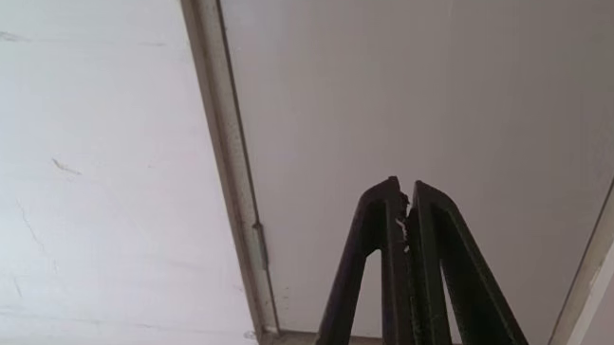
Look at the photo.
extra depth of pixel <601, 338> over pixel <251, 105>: 160 mm.
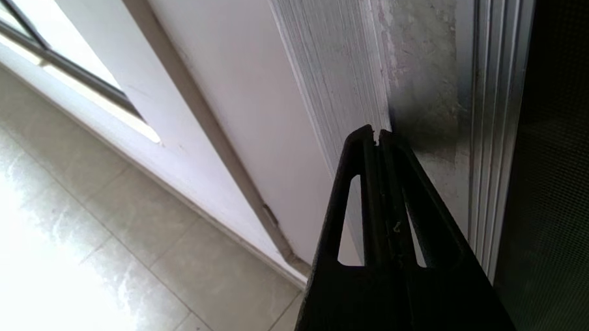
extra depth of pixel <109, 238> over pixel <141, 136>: 434 mm.
